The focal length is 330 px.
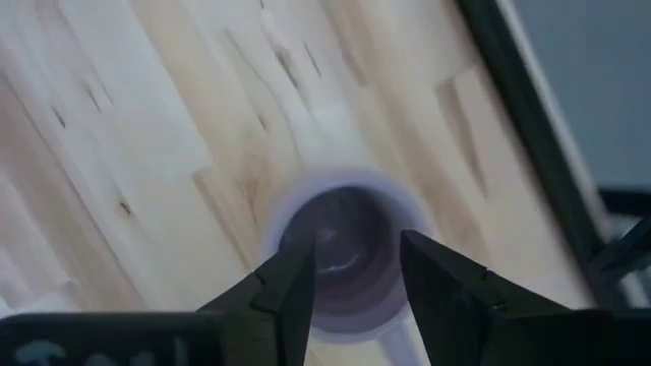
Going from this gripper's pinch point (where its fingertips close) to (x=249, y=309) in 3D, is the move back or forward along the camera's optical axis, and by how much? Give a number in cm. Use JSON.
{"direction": "back", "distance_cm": 5.2}

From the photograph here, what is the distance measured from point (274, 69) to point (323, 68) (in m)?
0.038

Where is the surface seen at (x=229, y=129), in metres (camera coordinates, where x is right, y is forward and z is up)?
(-0.073, 0.248, 0.041)

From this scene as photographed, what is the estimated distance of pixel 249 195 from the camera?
0.251 meters

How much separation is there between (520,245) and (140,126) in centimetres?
31.9

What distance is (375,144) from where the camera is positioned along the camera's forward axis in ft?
0.861

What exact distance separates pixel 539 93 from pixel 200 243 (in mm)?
291

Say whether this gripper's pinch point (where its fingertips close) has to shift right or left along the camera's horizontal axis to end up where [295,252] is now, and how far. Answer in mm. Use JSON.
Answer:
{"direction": "left", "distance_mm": 19}

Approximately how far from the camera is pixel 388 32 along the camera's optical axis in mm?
261

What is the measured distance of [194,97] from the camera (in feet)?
0.802

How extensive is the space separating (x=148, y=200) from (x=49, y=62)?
0.389 feet

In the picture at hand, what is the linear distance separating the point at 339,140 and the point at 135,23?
17.2 centimetres

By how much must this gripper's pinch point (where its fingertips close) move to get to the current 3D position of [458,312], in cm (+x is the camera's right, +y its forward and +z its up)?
(1.7, -4.1, -0.8)

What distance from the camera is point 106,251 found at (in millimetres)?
240

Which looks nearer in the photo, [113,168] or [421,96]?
[113,168]

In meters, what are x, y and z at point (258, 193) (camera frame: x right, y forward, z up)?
(-0.052, 0.252, -0.007)

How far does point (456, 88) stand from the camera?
10.61 inches

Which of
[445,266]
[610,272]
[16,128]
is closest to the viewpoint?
[445,266]

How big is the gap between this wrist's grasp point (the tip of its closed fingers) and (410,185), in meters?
0.169

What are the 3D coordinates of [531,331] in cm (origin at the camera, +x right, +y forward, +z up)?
(3.0, 4.7, -2.1)

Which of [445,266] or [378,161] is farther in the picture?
[378,161]

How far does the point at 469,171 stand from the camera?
27.3cm

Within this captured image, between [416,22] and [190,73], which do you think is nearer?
[190,73]

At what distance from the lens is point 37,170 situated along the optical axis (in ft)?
0.762

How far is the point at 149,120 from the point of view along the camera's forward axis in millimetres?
241

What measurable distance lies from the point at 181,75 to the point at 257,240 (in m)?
0.135

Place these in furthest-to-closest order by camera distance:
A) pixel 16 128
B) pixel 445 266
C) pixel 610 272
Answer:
1. pixel 610 272
2. pixel 16 128
3. pixel 445 266
